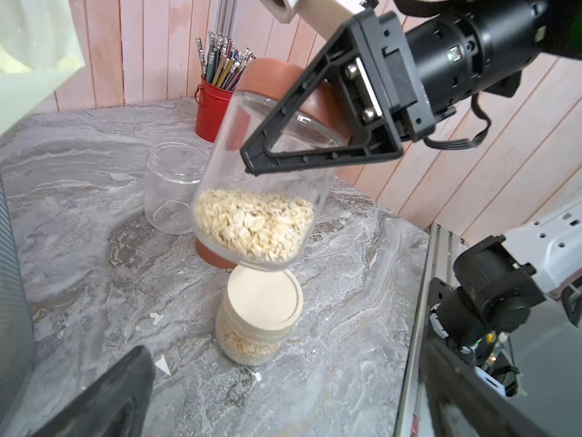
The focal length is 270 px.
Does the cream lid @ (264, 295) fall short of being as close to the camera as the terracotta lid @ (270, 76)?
Yes.
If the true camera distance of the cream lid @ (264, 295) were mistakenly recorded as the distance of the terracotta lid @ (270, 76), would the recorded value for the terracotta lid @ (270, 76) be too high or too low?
Too high.
